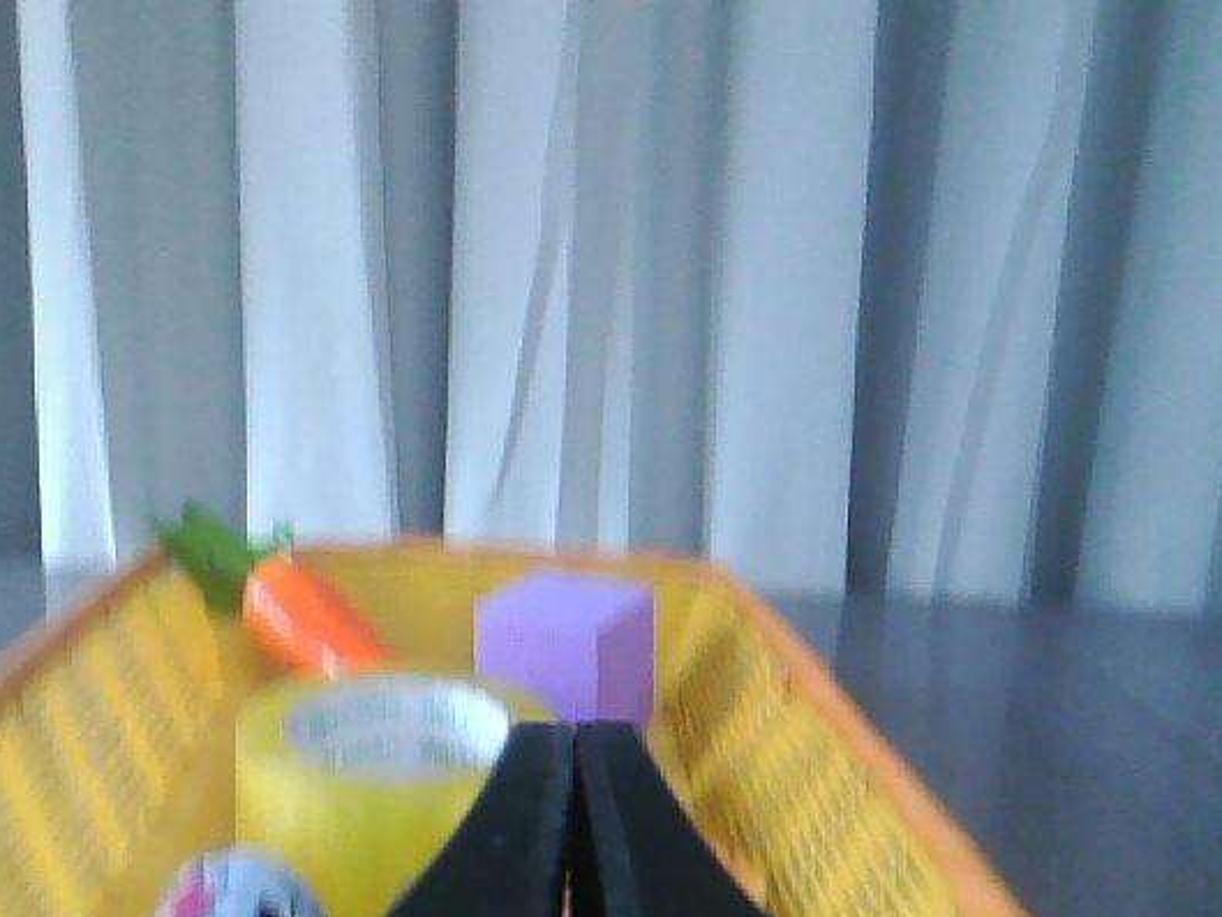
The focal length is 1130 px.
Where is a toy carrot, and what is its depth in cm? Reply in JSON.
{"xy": [306, 622], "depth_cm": 49.8}
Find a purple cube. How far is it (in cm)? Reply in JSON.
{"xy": [567, 636], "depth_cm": 46.9}
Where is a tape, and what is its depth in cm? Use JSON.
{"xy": [407, 749], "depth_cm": 43.6}
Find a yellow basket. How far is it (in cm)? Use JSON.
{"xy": [12, 848], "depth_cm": 33.2}
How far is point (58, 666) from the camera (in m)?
0.395
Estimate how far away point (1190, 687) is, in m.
0.638
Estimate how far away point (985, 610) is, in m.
0.752
